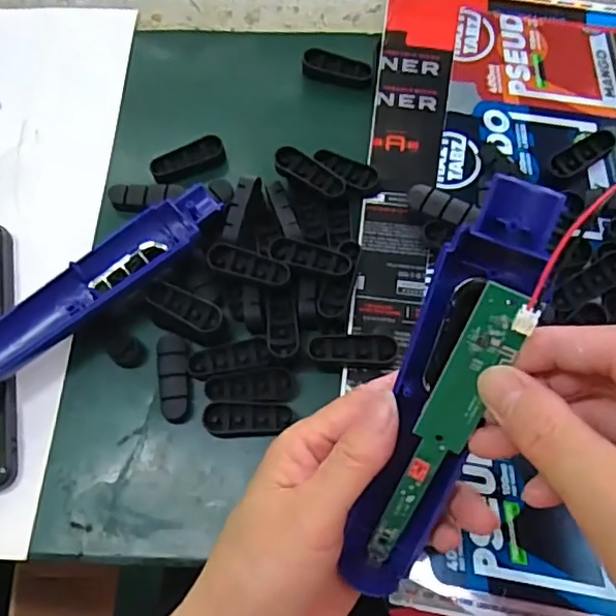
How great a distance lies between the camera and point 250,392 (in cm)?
33.0

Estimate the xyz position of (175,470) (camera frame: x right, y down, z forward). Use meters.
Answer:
(-0.071, 0.086, 0.321)

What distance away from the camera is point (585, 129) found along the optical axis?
1.253ft

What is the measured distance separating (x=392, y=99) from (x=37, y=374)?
275 millimetres

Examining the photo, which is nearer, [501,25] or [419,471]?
[419,471]

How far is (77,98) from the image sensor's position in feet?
1.349

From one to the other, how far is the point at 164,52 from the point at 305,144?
0.124m

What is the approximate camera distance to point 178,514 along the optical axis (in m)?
0.314

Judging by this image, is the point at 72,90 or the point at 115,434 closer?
the point at 115,434

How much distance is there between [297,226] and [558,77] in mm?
205

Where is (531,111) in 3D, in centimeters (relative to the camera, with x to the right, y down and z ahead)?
(14.4, -12.7, 38.9)

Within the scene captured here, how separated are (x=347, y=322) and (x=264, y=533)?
14.2 centimetres

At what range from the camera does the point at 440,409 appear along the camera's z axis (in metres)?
0.223

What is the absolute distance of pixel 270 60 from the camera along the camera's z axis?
16.84 inches

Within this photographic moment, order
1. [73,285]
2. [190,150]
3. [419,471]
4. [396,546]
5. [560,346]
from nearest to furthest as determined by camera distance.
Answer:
1. [560,346]
2. [419,471]
3. [396,546]
4. [73,285]
5. [190,150]

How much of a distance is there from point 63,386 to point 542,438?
0.850 feet

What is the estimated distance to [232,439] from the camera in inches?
12.74

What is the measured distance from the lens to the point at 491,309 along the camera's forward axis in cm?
20.1

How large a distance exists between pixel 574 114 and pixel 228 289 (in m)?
0.248

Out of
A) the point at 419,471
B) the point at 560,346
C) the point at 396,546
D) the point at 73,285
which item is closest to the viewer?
the point at 560,346

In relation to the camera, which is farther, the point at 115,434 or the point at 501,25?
the point at 501,25

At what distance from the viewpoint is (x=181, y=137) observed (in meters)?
0.409

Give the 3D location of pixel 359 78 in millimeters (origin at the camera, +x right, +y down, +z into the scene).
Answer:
(35, -156, 410)
